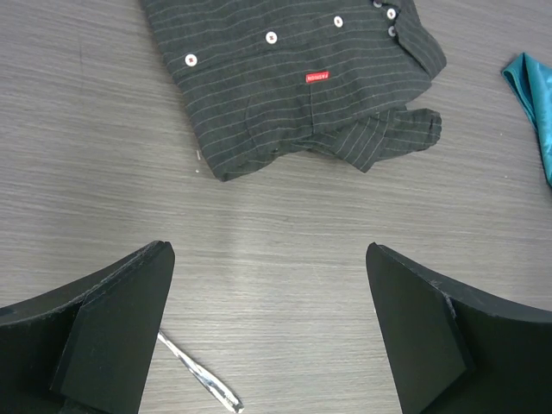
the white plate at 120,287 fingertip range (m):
not found
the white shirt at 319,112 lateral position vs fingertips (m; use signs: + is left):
no white shirt in view
